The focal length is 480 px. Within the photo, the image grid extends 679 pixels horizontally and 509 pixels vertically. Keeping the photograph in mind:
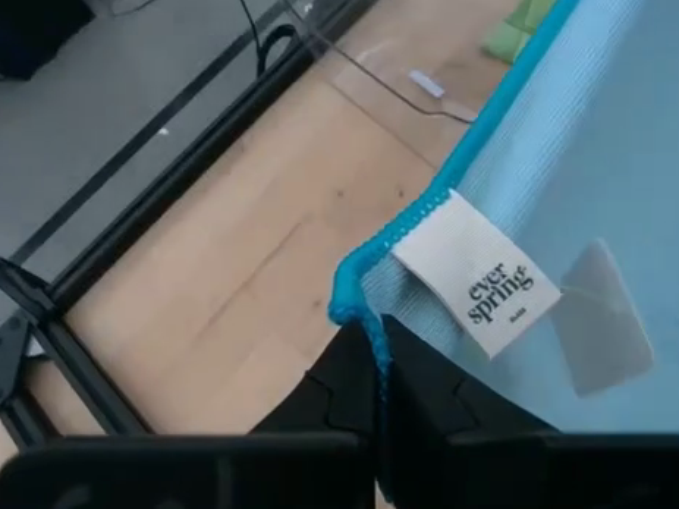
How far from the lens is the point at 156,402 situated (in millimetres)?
356

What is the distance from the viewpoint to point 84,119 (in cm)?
194.1

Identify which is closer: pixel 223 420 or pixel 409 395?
pixel 409 395

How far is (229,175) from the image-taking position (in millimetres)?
437

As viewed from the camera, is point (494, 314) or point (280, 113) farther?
point (280, 113)

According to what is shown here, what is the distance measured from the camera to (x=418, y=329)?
113 millimetres

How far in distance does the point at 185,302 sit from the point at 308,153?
169 mm

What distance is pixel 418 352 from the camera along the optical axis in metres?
0.084

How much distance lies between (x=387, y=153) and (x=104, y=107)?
1.914 m

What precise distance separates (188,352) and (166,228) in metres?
0.124

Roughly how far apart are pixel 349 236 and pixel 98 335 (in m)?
0.226

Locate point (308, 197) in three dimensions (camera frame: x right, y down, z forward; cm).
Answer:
(-2.7, -4.9, 40.7)

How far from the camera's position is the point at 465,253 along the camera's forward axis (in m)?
0.112

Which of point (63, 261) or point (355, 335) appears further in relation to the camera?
point (63, 261)

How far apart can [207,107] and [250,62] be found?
25.2 cm

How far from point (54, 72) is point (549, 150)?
2.531m

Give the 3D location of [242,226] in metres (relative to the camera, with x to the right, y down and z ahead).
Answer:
(-0.084, -0.024, 0.409)

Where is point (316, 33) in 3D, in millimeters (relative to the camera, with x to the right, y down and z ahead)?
(-24, -220, 470)

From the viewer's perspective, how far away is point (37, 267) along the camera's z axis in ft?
5.435

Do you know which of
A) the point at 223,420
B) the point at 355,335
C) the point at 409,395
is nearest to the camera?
the point at 409,395

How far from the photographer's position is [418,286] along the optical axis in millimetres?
114

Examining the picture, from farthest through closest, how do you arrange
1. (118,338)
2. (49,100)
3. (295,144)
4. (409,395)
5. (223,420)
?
(49,100)
(295,144)
(118,338)
(223,420)
(409,395)

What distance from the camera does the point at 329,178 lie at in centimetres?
41.1
